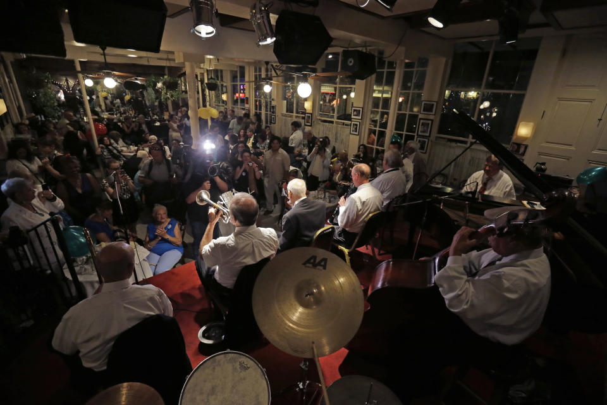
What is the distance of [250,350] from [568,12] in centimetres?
616

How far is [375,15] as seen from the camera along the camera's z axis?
4895 mm

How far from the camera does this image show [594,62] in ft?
16.4

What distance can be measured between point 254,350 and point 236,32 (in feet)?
22.0

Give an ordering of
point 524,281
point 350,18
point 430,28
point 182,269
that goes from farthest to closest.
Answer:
point 430,28 → point 350,18 → point 182,269 → point 524,281

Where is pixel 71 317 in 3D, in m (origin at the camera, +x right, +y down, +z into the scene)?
(-1.30, 0.65, 1.52)

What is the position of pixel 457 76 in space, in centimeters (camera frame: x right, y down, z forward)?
(397, -323, 698)

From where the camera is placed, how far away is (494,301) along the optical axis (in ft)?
5.24

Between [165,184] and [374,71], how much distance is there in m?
4.48

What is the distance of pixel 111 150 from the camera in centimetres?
732

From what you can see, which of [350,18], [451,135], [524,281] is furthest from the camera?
[451,135]

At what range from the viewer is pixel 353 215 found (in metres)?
3.33

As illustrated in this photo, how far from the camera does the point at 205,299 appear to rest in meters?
3.12

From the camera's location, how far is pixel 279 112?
12109 millimetres

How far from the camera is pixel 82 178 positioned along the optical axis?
12.7 feet

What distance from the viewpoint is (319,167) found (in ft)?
19.6

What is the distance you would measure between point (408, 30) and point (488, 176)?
3.51m

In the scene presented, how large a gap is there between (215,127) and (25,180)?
24.7ft

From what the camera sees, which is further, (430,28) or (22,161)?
(430,28)

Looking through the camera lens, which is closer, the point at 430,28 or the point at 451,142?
the point at 430,28

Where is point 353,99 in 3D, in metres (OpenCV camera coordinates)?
(1.65, -3.44, 9.02)

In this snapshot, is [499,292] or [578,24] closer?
[499,292]

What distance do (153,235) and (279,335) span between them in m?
2.79
